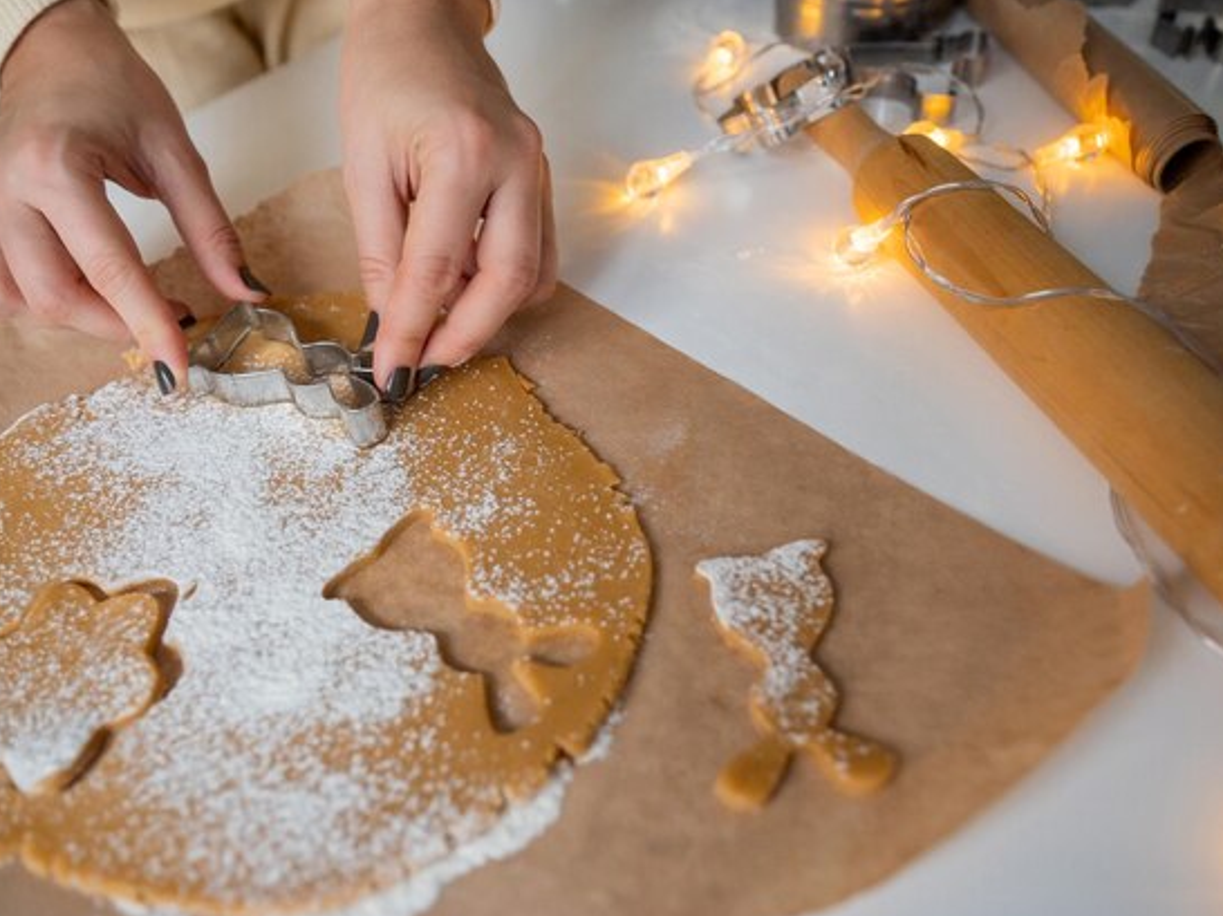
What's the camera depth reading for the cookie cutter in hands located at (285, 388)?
483 mm

